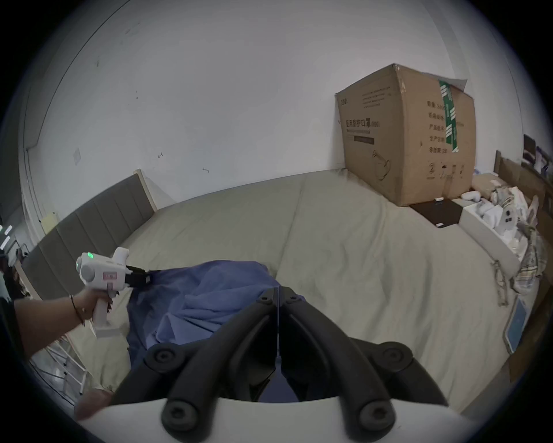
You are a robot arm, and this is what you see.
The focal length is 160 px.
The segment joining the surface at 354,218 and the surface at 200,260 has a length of 48.7 cm.
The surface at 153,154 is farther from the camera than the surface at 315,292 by 64.1 cm.
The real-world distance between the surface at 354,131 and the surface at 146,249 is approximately 116.0 cm.
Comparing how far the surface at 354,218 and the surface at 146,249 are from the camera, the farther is the surface at 146,249.
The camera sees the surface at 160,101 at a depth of 73.6 cm.
